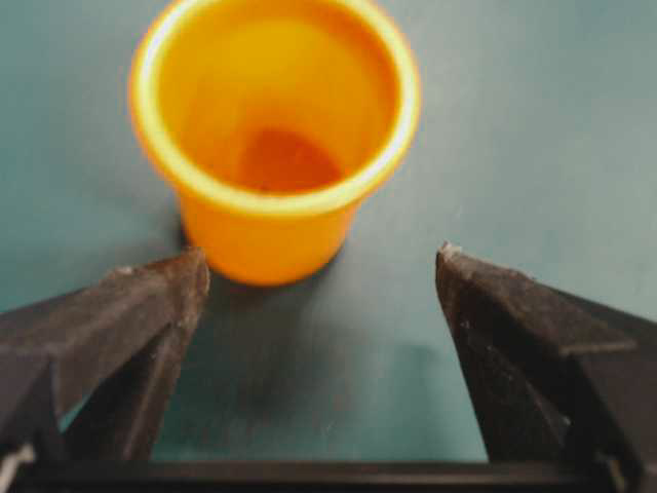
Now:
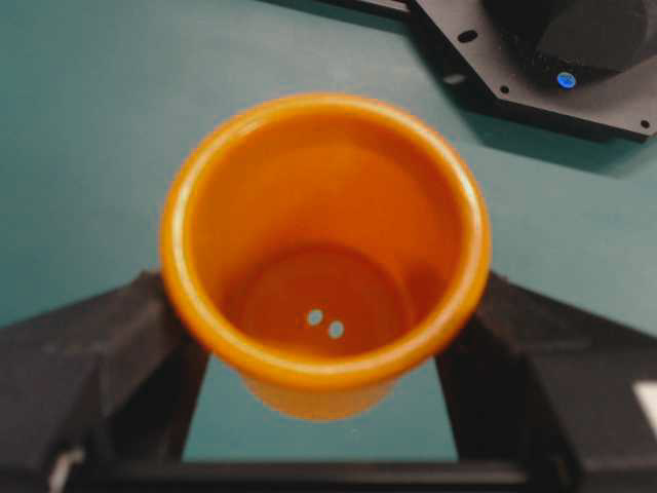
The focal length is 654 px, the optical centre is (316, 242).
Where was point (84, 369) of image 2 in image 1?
on the gripper
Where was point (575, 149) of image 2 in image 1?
out of view
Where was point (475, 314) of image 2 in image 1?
on the gripper
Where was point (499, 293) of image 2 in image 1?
on the gripper
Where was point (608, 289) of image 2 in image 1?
out of view
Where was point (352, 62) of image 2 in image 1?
out of view
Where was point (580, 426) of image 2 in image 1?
on the gripper
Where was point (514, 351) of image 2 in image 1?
on the gripper
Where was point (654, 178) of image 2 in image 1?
out of view
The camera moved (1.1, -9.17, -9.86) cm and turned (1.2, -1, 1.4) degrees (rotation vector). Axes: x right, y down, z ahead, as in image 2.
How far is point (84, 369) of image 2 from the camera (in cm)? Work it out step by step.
Same point in image 1: it moves with the camera, so can't triangulate
Depth ≈ 9.1 cm
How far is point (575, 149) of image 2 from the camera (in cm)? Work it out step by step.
Same point in image 1: out of view, so can't triangulate
Depth ≈ 35.4 cm
